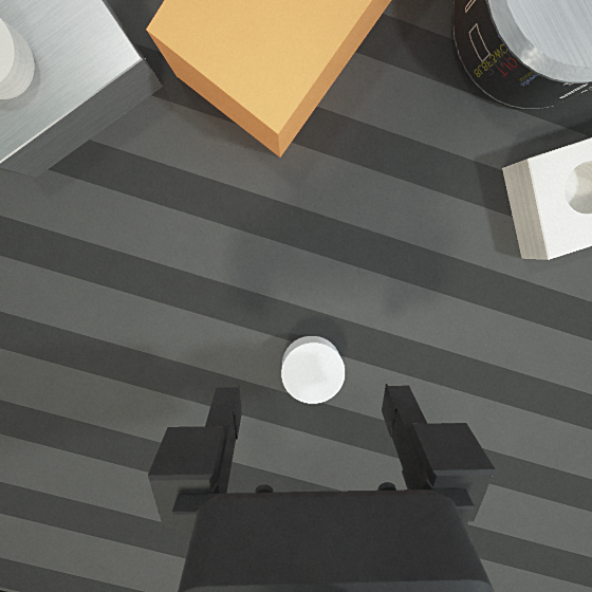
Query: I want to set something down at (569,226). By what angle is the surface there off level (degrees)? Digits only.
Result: 0
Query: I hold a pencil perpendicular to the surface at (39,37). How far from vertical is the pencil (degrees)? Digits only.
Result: 0
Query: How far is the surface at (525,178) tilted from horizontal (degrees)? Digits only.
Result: 89
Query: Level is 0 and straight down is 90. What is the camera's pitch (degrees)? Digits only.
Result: 82
